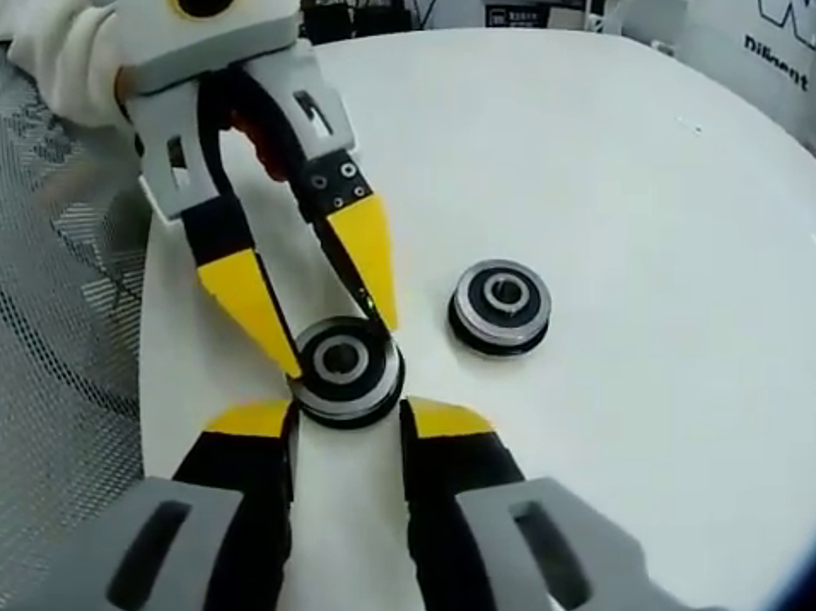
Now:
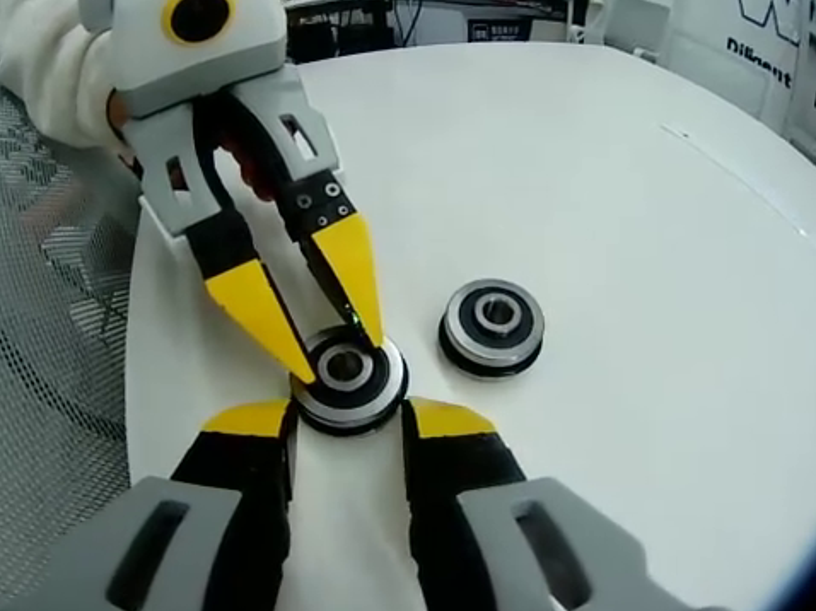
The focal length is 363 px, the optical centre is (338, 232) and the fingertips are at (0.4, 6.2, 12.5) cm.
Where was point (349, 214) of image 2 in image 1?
[365, 195]
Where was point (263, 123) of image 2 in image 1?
[277, 101]
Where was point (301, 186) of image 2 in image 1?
[315, 166]
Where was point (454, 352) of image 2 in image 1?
[463, 329]
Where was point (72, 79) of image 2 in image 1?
[83, 57]
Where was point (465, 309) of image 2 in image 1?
[474, 288]
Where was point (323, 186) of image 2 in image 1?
[338, 167]
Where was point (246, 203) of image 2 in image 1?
[254, 184]
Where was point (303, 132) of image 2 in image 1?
[317, 110]
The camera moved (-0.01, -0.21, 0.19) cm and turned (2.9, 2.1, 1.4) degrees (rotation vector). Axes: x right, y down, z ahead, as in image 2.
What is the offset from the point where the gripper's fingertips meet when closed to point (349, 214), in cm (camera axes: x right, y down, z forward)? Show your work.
Same point in image 1: (365, 195)
Lens distortion: small
Corrected for the turn = (365, 195) rotated by (-2.9, -2.1, -1.4) degrees = (351, 213)
Parallax in x = 351 - 349 = 2 px, too small to triangulate
Depth: about 13.6 cm
Right of the camera = (x - centre x) * depth / focal length = (349 - 338) * 13.6 / 363 = 0.4 cm
Down from the camera = (y - centre y) * depth / focal length = (214 - 232) * 13.6 / 363 = -0.7 cm
Offset = (right, down, depth) - fingertips = (0.4, -0.7, 13.6) - (0.4, 6.2, 12.5) = (0.0, -6.9, 1.1) cm
If I closed now, would that point be between the fingertips? no
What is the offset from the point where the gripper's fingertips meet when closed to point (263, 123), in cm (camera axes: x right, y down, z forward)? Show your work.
Same point in image 1: (277, 101)
Lens distortion: small
Corrected for the turn = (277, 101) rotated by (-2.9, -2.1, -1.4) degrees = (261, 122)
Parallax in x = 261 - 263 = -2 px, too small to triangulate
Depth: about 14.6 cm
Right of the camera: about -3.2 cm
Down from the camera: about -4.6 cm
Offset = (right, down, depth) - fingertips = (-3.2, -4.6, 14.6) - (0.4, 6.2, 12.5) = (-3.6, -10.8, 2.1) cm
If I closed now, would that point be between the fingertips? no
